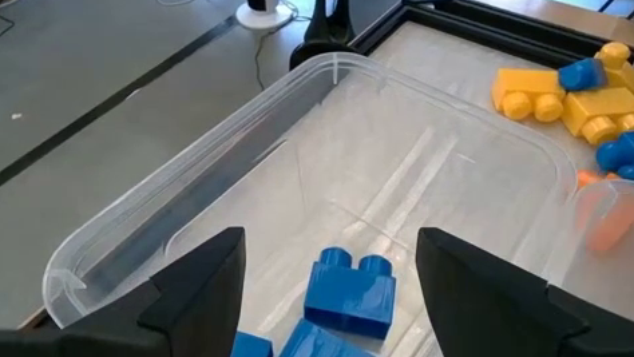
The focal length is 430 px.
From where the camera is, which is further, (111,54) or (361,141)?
(111,54)

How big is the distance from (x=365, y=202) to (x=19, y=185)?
60.53 inches

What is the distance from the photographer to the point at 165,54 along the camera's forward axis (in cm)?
203.3

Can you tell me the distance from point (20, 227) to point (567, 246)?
5.211 ft

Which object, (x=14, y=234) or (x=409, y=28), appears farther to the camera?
(x=14, y=234)

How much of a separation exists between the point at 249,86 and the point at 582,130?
5.133 ft

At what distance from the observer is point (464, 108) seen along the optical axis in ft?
0.94

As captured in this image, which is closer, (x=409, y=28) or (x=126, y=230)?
(x=126, y=230)

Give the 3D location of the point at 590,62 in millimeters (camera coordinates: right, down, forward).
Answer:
(292, -125, 488)

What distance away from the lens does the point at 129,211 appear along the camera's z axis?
0.770ft

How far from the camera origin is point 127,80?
188.7 cm

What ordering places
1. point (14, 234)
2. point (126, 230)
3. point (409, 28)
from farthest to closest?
point (14, 234)
point (409, 28)
point (126, 230)

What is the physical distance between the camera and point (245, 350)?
304 mm

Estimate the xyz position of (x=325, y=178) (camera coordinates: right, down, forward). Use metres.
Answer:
(0.008, 0.000, 0.445)

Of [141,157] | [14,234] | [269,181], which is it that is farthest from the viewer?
[141,157]

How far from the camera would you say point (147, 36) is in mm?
2127

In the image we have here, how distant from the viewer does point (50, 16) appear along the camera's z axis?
2245 millimetres

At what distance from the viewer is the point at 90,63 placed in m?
1.96

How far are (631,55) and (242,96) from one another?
1463 millimetres

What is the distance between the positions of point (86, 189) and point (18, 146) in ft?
1.35

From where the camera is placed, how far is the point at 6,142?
1.61 metres

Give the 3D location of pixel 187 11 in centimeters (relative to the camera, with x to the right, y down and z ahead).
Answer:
(-71.1, -91.9, 231.3)

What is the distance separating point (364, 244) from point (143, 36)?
6.926 ft
